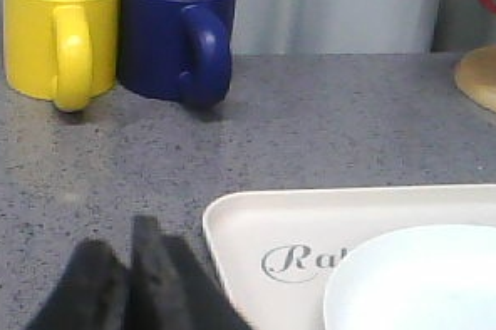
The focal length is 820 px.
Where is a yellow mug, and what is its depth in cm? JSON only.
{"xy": [61, 7], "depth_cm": 57.6}
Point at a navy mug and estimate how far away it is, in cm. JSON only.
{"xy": [176, 15], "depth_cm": 58.4}
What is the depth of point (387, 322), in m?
0.400
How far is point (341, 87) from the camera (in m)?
0.652
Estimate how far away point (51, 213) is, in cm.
47.7
